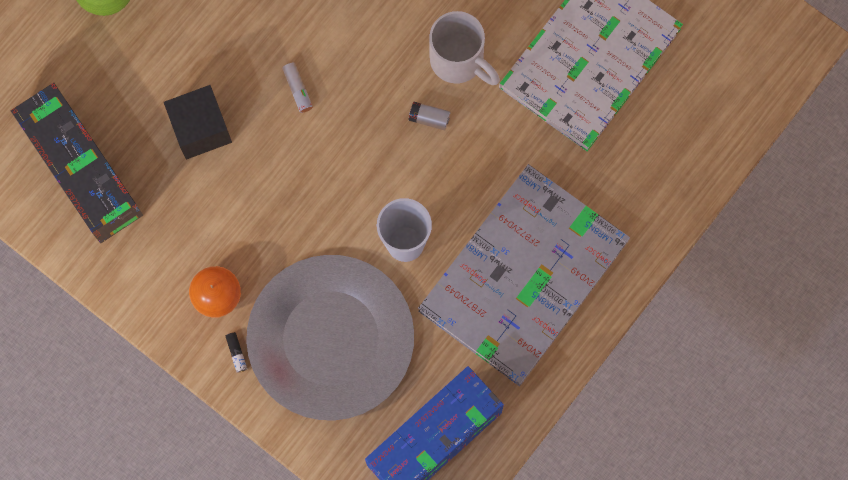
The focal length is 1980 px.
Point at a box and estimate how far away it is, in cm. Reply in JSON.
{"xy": [437, 430], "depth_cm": 240.5}
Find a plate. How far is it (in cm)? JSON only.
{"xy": [330, 337], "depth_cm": 251.9}
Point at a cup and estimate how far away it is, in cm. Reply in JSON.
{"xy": [404, 228], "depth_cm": 254.8}
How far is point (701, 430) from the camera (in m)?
3.276
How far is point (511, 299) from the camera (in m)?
2.507
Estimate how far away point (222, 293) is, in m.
2.477
